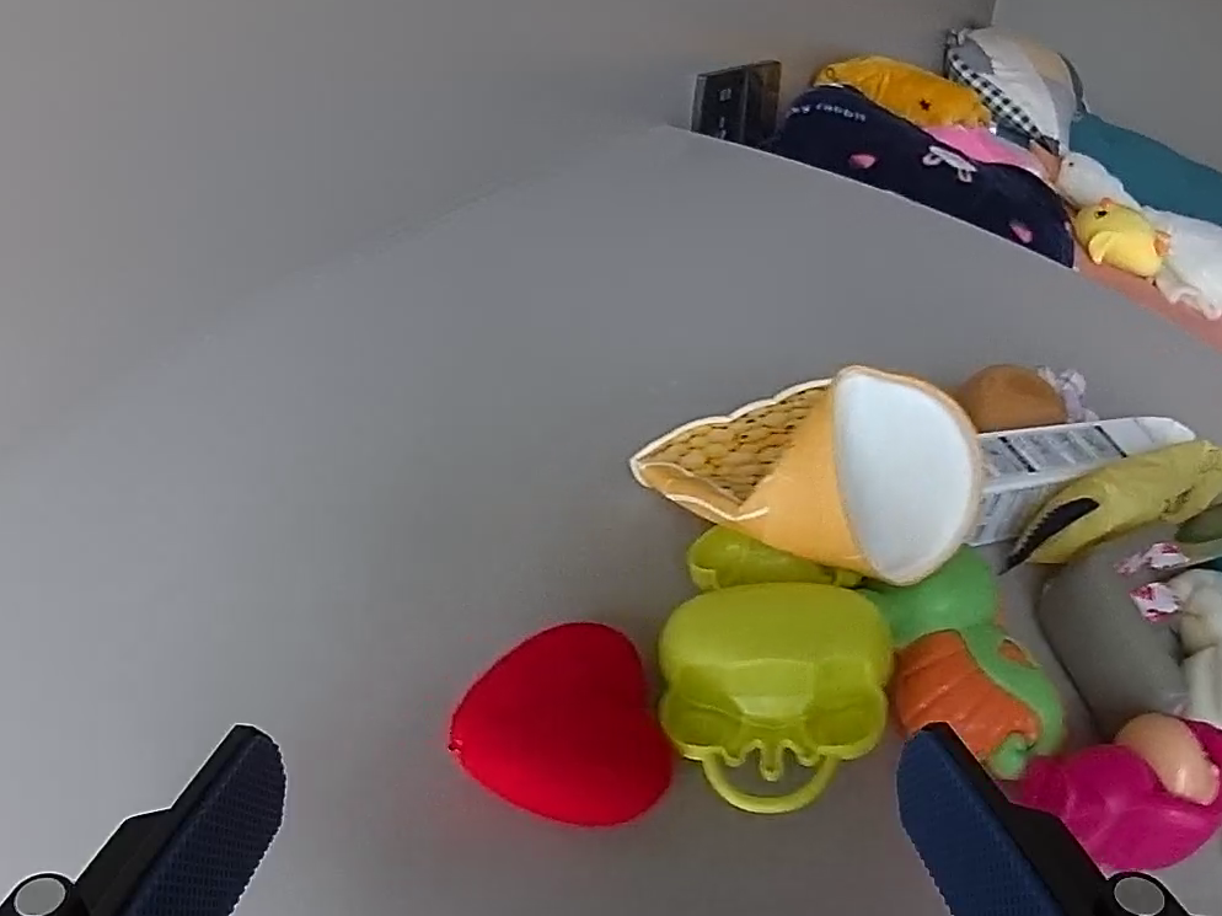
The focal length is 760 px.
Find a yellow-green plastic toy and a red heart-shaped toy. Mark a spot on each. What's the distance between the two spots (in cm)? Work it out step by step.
Yellow-green plastic toy: pixel (771, 669), depth: about 16.2 cm
Red heart-shaped toy: pixel (552, 730), depth: about 15.6 cm
Offset in the image plane: about 4.9 cm
Depth offset = 16.2 - 15.6 = 0.6 cm
Straight-line distance = sqrt(offset in the image plane^2 + depth offset^2) = sqrt(4.9^2 + 0.6^2) = 4.9 cm
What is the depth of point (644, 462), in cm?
22.3
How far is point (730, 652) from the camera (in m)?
0.17
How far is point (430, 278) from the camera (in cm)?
32.6
